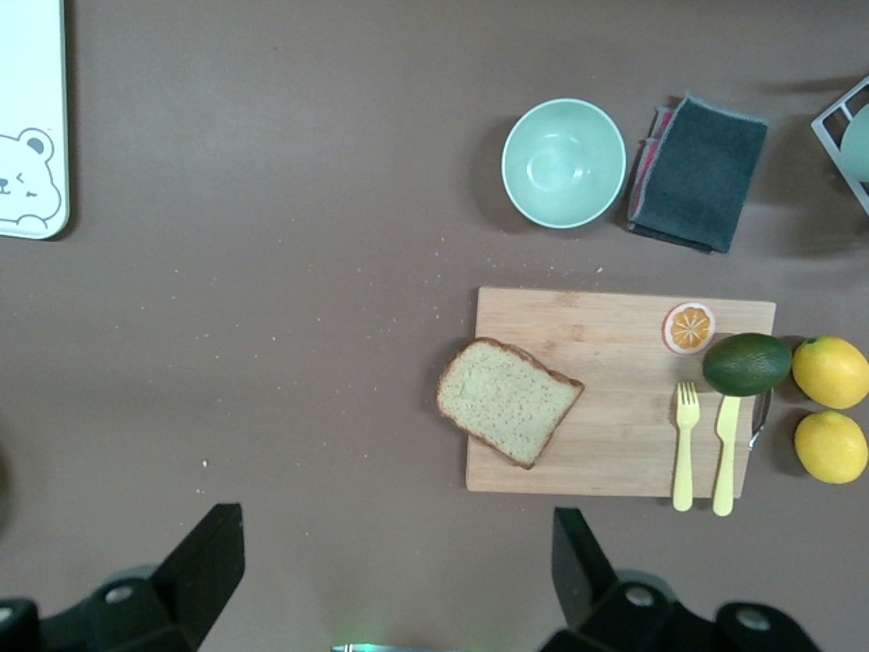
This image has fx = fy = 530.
how much further does the gripper need to advance to be level with the narrower bread slice

15.7 in.

Test item: indicate whether the narrower bread slice is located left or right of the gripper.

Right.

